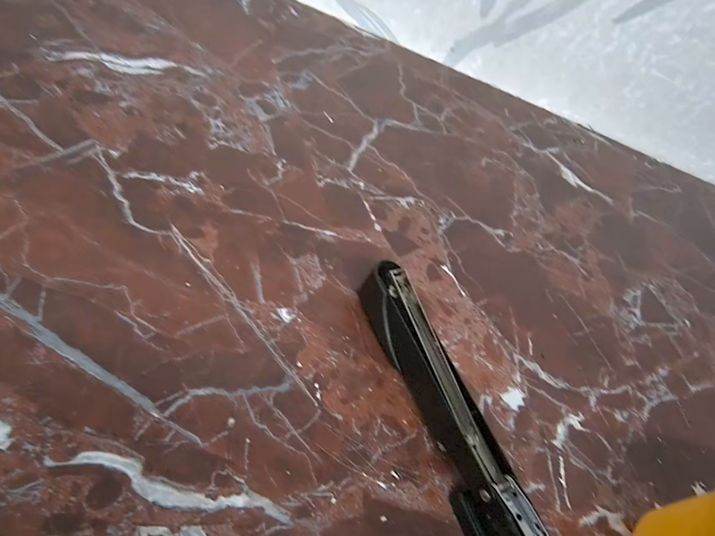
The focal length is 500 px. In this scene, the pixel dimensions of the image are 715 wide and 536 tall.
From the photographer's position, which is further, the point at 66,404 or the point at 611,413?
the point at 611,413

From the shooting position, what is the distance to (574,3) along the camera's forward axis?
0.61 meters

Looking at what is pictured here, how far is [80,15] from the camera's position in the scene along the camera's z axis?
368 millimetres

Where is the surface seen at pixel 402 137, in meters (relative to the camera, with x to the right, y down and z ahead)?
(0.035, -0.111, 0.490)

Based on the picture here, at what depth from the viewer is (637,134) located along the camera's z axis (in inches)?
28.95

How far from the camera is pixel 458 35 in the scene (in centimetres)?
62.6

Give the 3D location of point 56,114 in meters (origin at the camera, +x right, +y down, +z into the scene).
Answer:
(-0.205, -0.100, 0.308)

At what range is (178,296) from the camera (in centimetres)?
28.7

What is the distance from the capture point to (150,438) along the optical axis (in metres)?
0.24

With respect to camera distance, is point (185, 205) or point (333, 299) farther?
point (333, 299)

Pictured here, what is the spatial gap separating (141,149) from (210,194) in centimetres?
5.7

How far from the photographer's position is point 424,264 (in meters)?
0.41

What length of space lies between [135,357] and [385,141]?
0.998 ft

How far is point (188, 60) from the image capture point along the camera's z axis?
0.40m

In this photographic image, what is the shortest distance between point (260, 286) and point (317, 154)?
0.14 meters

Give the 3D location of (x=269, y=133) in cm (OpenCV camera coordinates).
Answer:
(-7.4, -10.2, 40.4)

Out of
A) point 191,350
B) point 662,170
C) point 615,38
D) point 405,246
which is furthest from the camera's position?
point 662,170

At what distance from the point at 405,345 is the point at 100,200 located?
8.41 inches

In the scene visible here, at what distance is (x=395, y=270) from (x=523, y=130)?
328 mm

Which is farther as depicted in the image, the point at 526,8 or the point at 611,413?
the point at 526,8

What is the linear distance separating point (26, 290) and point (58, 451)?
3.39 inches

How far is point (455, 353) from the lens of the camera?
379mm

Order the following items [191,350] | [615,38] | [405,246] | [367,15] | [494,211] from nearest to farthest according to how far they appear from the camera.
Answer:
[191,350] < [405,246] < [494,211] < [367,15] < [615,38]
